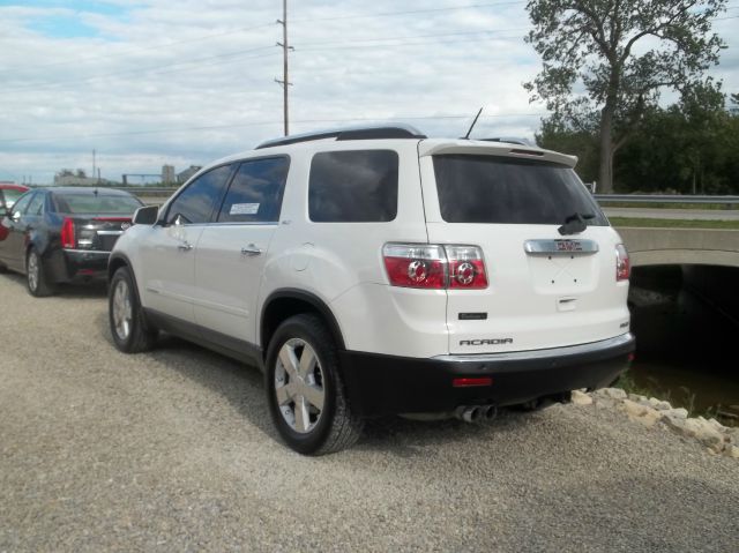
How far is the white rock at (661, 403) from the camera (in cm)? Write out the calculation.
Endpoints: (649, 401), (672, 407)
Actual size ≈ 22.1 cm
Size in the image = √((672 − 649)² + (407 − 401)²) = 24 px
Focal length ≈ 690 px
Depth = focal length × actual size / size in the image = 690 × 22.1 / 24 = 635.4 cm
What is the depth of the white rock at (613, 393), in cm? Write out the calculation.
Endpoints: (595, 392), (627, 395)
Actual size ≈ 27.2 cm
Size in the image = √((627 − 595)² + (395 − 392)²) = 32 px
Depth = focal length × actual size / size in the image = 690 × 27.2 / 32 = 586.5 cm
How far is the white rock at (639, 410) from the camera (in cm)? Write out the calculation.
Endpoints: (622, 405), (659, 420)
Actual size ≈ 30.6 cm
Size in the image = √((659 − 622)² + (420 − 405)²) = 40 px
Depth = focal length × actual size / size in the image = 690 × 30.6 / 40 = 527.9 cm
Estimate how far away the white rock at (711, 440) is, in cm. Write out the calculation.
Endpoints: (698, 439), (725, 439)
Actual size ≈ 18.4 cm
Size in the image = 725 − 698 = 27 px
Depth = focal length × actual size / size in the image = 690 × 18.4 / 27 = 470.2 cm
